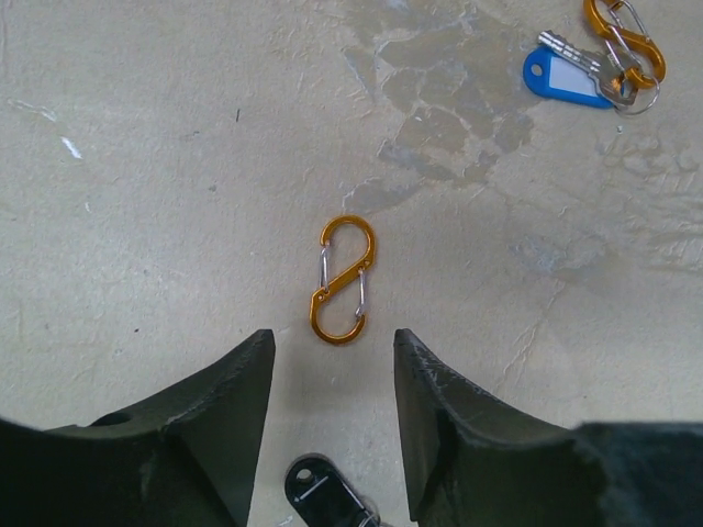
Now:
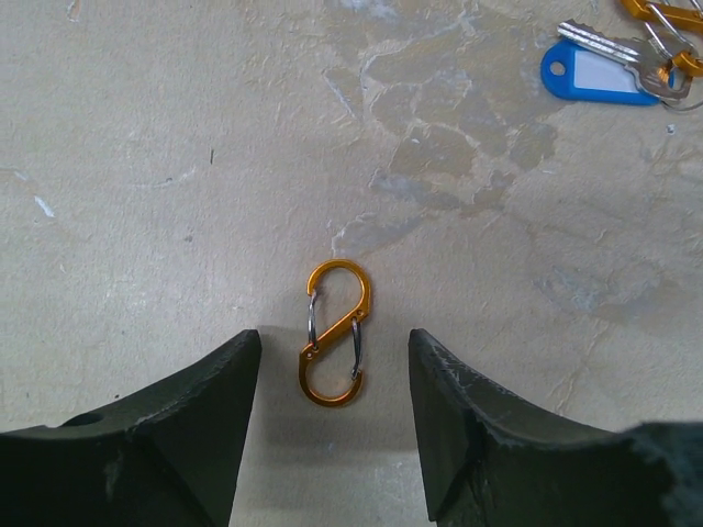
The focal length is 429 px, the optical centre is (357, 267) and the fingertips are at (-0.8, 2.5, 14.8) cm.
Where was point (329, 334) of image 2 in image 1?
[337, 281]
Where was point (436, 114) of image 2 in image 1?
[437, 98]
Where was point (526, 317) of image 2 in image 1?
[501, 275]
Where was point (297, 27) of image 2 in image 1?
[320, 8]
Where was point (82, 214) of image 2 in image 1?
[110, 158]
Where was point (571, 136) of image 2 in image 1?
[544, 127]
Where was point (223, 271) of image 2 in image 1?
[243, 220]
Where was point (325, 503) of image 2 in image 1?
[326, 430]
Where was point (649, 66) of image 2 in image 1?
[607, 76]
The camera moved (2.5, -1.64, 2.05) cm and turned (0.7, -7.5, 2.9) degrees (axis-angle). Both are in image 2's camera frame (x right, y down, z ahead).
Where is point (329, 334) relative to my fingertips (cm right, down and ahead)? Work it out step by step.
In image 1: (337, 281)
Lens distortion: small
Corrected for the turn = (337, 281) rotated by (-0.7, 7.5, -2.9) degrees = (394, 286)
Shift in x = 394 - 329 = 65 px
Pixels from centre = 394 - 357 = 37 px
Depth = (focal length · move right - pixels from centre · move ahead) / shift = (429 · 2.5 - 37 · 2.05) / 65 = (1072.5 - 75.85) / 65 = 996.65 / 65 = 15.3 cm
Right of the camera = (x - centre x) · depth / focal length = (329 - 357) · 15.3 / 429 = -1.0 cm
Down from the camera = (y - centre y) · depth / focal length = (334 - 267) · 15.3 / 429 = 2.4 cm
Offset = (right, down, depth) - fingertips = (-1.0, 2.4, 15.3) - (-0.8, 2.5, 14.8) = (-0.2, -0.1, 0.5) cm
Is that point where the fingertips would close? yes
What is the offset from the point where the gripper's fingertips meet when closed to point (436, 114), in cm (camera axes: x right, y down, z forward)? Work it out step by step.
In image 1: (437, 98)
Lens distortion: small
Corrected for the turn = (437, 98) rotated by (-0.7, 7.5, -2.9) degrees = (487, 93)
Shift in x = 487 - 436 = 51 px
Pixels from centre = 487 - 357 = 130 px
Depth = (focal length · move right - pixels from centre · move ahead) / shift = (429 · 2.5 - 130 · 2.05) / 51 = (1072.5 - 266.5) / 51 = 806 / 51 = 15.8 cm
Right of the camera = (x - centre x) · depth / focal length = (436 - 357) · 15.8 / 429 = 2.9 cm
Down from the camera = (y - centre y) · depth / focal length = (114 - 267) · 15.8 / 429 = -5.6 cm
Offset = (right, down, depth) - fingertips = (2.9, -5.6, 15.8) - (-0.8, 2.5, 14.8) = (3.7, -8.1, 1.0) cm
Is that point where the fingertips would close? no
